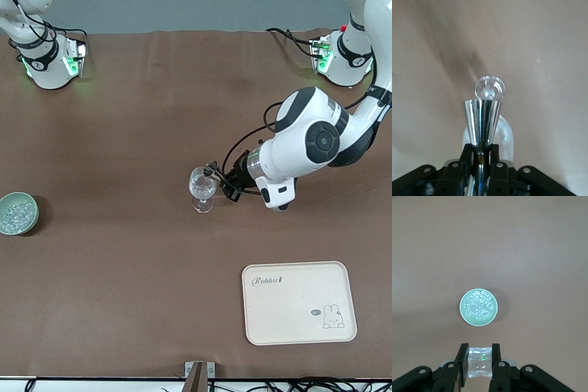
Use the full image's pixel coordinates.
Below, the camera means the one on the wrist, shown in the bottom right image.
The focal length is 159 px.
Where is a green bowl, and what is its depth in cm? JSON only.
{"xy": [461, 306], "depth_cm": 57.2}
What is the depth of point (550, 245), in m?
0.586
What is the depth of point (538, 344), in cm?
62.2
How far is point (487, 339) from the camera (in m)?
0.622
